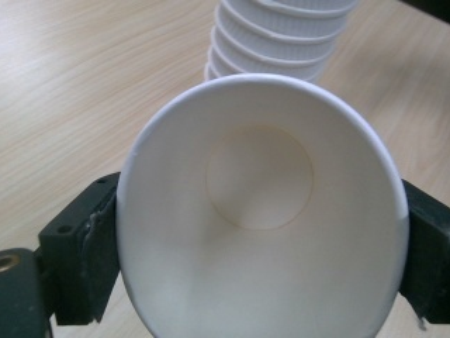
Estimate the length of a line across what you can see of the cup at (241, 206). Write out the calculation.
Physical span ≈ 7.0 cm
Opposite edges: (117, 206), (407, 206)
Span in the image = 407 - 117 = 290 px
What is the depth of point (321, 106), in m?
0.075
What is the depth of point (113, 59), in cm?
28.8
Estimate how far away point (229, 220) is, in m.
0.113
